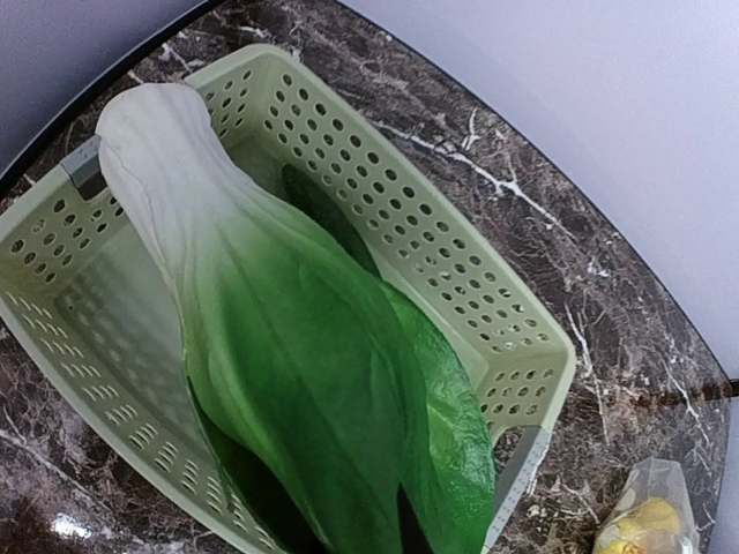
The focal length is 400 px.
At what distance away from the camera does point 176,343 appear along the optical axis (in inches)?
8.74

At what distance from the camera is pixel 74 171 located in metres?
0.148

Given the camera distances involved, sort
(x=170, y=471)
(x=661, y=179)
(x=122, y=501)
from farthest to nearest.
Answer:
(x=661, y=179)
(x=122, y=501)
(x=170, y=471)

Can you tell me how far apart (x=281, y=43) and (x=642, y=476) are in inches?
24.59

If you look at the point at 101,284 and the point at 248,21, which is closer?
the point at 101,284

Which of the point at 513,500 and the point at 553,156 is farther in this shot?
the point at 553,156

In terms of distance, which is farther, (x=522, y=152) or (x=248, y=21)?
(x=522, y=152)

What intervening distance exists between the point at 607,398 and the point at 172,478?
0.422 m

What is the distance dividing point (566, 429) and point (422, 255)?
23.4cm

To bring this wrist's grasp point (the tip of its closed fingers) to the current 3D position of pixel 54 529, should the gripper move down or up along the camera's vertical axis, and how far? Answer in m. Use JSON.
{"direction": "down", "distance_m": 0.099}

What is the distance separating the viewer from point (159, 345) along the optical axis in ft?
0.713

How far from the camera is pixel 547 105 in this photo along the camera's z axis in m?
0.404

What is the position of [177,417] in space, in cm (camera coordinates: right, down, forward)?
(-10.9, 8.3, 21.0)

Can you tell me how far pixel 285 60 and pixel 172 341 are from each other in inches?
7.24

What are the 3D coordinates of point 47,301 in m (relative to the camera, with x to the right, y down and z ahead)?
(-0.186, 0.014, 0.185)

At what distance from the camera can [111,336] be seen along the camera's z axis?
8.10 inches

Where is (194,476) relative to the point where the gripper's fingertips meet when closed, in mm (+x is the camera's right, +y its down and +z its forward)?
(-85, 45, 78)

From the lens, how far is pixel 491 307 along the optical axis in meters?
0.261

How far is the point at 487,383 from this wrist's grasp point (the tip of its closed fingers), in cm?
22.0

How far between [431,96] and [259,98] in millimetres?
206

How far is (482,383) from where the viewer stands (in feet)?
0.964

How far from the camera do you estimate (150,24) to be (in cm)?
30.4

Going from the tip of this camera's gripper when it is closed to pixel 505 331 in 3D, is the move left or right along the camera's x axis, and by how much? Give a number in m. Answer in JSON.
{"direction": "right", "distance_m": 0.102}

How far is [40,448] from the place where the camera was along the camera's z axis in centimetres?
17.0

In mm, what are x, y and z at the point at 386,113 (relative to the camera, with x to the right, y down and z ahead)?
(25, -152, 344)

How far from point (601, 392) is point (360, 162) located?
0.349 meters

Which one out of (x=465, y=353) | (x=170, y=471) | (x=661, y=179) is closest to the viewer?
(x=170, y=471)
